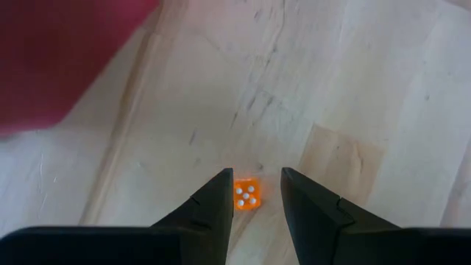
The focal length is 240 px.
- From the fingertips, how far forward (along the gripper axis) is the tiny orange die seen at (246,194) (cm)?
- 0.8 cm
